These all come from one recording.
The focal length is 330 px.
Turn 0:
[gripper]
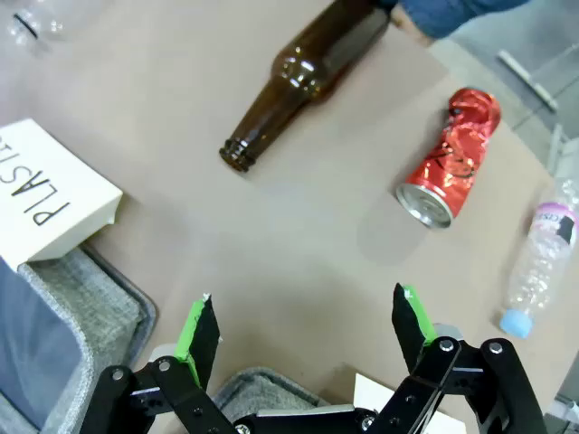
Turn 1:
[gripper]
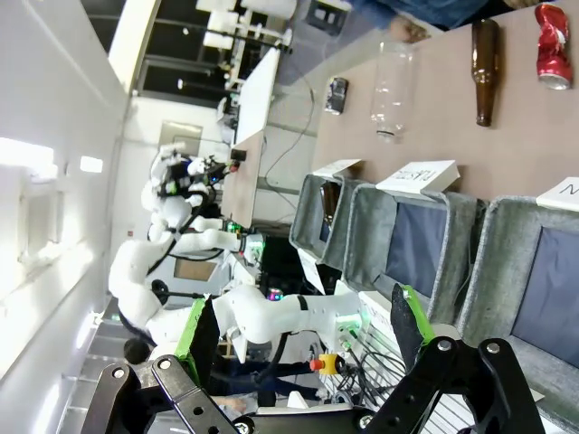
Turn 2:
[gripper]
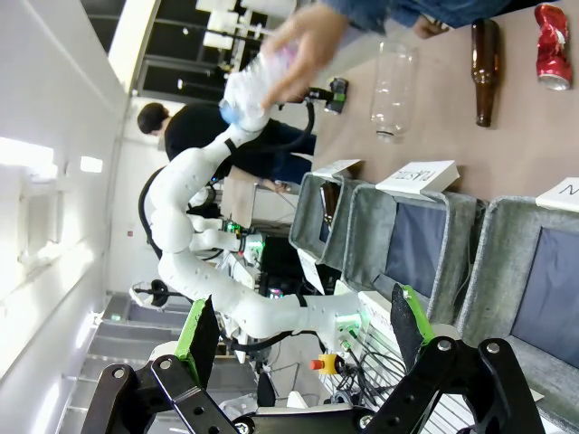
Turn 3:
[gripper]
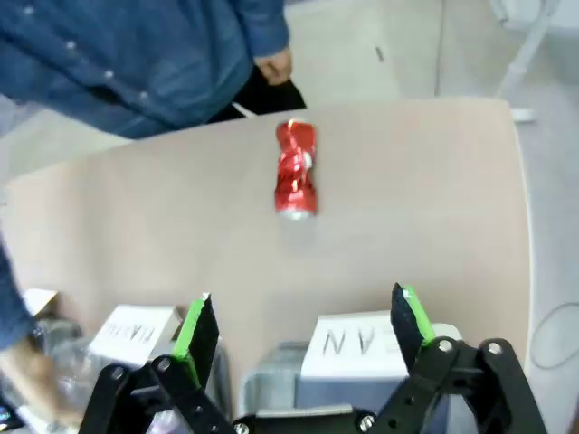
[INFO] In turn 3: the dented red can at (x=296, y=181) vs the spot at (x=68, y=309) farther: spot at (x=68, y=309)
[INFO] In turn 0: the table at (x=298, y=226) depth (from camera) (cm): 25.5
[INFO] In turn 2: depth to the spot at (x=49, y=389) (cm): 241.4
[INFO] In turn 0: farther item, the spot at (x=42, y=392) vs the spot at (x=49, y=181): spot at (x=42, y=392)
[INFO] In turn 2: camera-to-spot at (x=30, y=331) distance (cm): 211.2
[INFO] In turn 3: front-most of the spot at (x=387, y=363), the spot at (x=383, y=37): spot at (x=387, y=363)
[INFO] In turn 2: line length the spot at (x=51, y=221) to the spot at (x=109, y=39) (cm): 391.1
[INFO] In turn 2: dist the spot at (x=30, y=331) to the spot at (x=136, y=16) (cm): 540.9
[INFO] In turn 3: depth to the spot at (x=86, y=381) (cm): 47.0
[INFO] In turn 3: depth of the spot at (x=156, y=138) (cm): 55.0
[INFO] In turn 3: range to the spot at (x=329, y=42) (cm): 144.6
